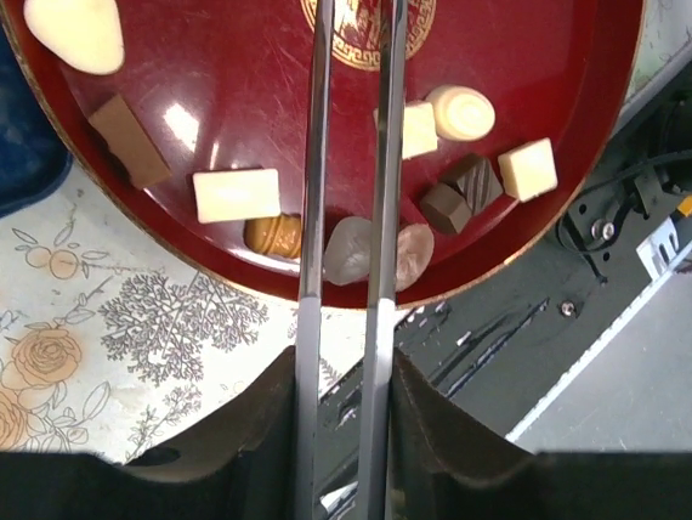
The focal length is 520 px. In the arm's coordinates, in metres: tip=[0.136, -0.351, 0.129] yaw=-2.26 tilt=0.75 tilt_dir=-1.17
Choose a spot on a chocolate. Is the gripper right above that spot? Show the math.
Chocolate: pixel (469, 175)
Going straight down, the gripper lands at: (264, 288)
Offset right in the image: about 0.111 m
Offset up in the image: about 0.050 m
Image right, in the arm's axes = (cos(yaw), sin(yaw)) = (cos(-2.26), sin(-2.26)) = (-0.636, -0.772)
Image up, in the arm's axes = (-sin(yaw), cos(yaw)) = (0.772, -0.636)
Move = offset right * image right + offset up * image up = 0.111 * (-0.636, -0.772) + 0.050 * (0.772, -0.636) = (-0.032, -0.117) m
Target = tip + move = (0.136, -0.351) + (-0.032, -0.117) = (0.104, -0.468) m
Length of the move = sqrt((-0.032)^2 + (-0.117)^2) = 0.121 m
Lined up (within 0.02 m)? 0.121 >= 0.02, so no
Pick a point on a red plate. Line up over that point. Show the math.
Red plate: pixel (211, 80)
Going straight down, the gripper lands at: (264, 288)
Offset right in the image: about -0.015 m
Offset up in the image: about 0.090 m
Image right, in the arm's axes = (cos(yaw), sin(yaw)) = (cos(-2.26), sin(-2.26)) = (-0.636, -0.772)
Image up, in the arm's axes = (-sin(yaw), cos(yaw)) = (0.772, -0.636)
Move = offset right * image right + offset up * image up = -0.015 * (-0.636, -0.772) + 0.090 * (0.772, -0.636) = (0.079, -0.046) m
Target = tip + move = (0.136, -0.351) + (0.079, -0.046) = (0.215, -0.397) m
Length of the move = sqrt(0.079^2 + (-0.046)^2) = 0.091 m
Already lined up (within 0.02 m)? 0.091 >= 0.02, so no
